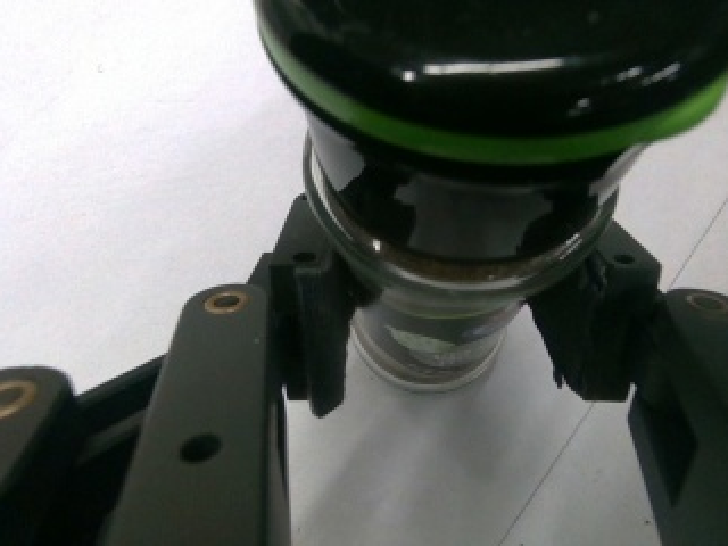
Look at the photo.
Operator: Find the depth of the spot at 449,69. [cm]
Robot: 3.0 cm
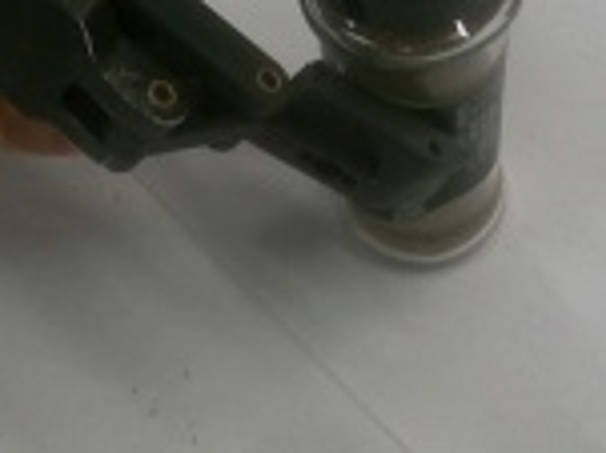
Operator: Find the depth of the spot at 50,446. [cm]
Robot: 20.3 cm
